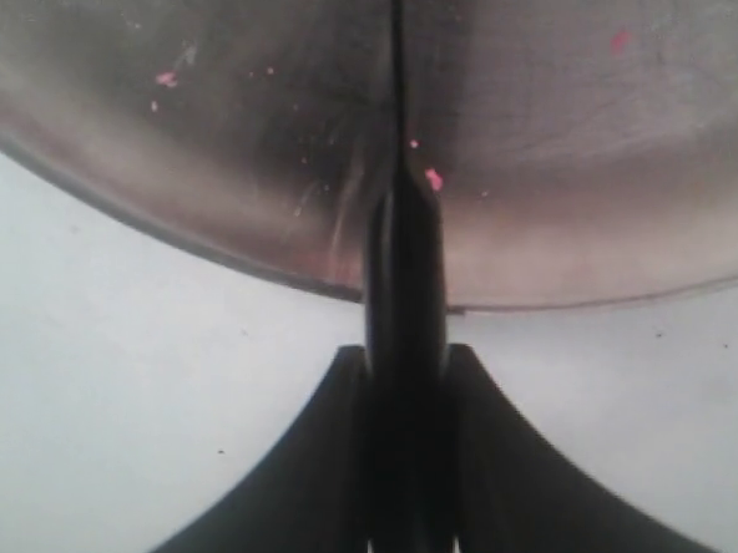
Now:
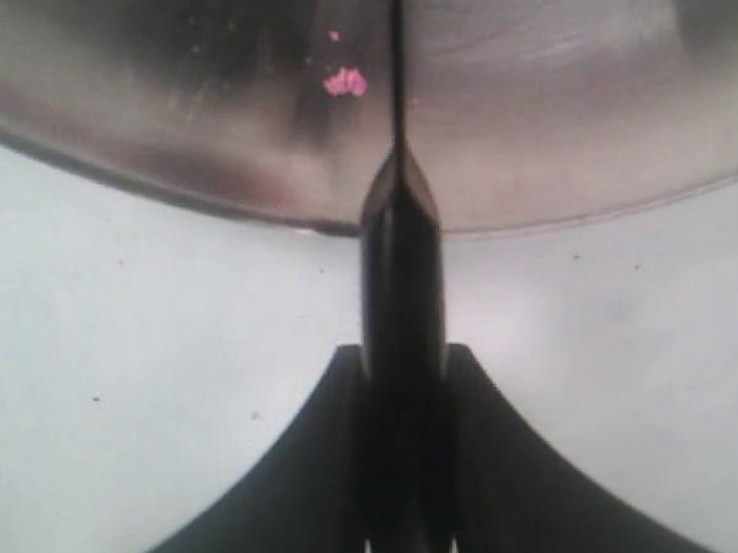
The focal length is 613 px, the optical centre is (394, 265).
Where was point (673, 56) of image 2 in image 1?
[737, 147]
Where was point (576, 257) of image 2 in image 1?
[660, 334]
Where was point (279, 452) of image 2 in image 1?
on the gripper
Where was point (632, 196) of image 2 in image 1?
[702, 279]
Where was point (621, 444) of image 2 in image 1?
[729, 533]
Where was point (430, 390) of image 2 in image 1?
on the gripper
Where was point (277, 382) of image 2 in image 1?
hidden
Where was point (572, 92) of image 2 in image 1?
[635, 183]
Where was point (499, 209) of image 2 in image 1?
[566, 290]
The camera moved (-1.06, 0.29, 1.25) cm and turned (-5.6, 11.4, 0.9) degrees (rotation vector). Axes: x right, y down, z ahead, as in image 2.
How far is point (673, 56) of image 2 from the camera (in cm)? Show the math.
Same point in image 1: (737, 147)
Lens distortion: small
Corrected for the turn = (737, 147) rotated by (5.6, -11.4, -0.9) degrees = (595, 92)
Disparity in x = 595 − 673 = -78 px
Pixels from centre = 595 − 394 = 201 px
Depth = (focal length × move right − pixels from centre × move ahead) ÷ disparity = (613 × (-1.06) − 201 × 1.25) ÷ (-78) = (-649.78 − 251.25) ÷ (-78) = -901.03 ÷ (-78) = 11.6 cm
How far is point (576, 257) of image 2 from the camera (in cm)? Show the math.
Same point in image 1: (660, 334)
Lens distortion: small
Corrected for the turn = (660, 334) rotated by (5.6, -11.4, -0.9) degrees = (524, 268)
Disparity in x = 524 − 576 = -52 px
Pixels from centre = 524 − 394 = 130 px
Depth = (focal length × move right − pixels from centre × move ahead) ÷ disparity = (613 × (-1.06) − 130 × 1.25) ÷ (-52) = (-649.78 − 162.5) ÷ (-52) = -812.28 ÷ (-52) = 15.6 cm
